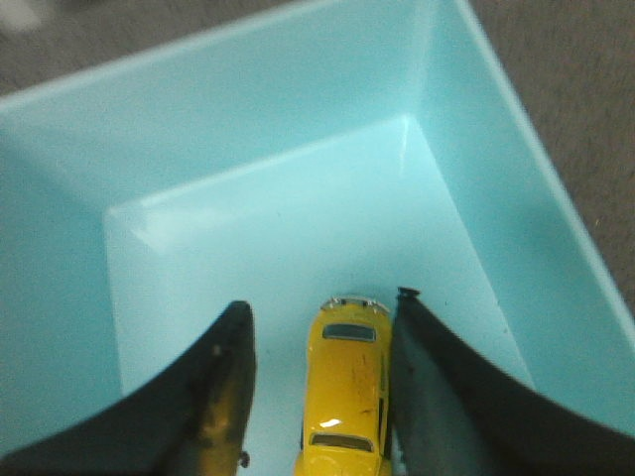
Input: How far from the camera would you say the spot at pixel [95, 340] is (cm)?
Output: 26.1cm, roughly.
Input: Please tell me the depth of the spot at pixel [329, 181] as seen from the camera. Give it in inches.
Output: 12.1in or so.
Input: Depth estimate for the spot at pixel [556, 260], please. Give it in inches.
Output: About 7.9in from the camera.
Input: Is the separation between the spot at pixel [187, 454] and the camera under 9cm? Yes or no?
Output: Yes
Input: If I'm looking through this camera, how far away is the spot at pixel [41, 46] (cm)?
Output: Close to 37.7cm.
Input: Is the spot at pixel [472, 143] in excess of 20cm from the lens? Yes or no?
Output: Yes
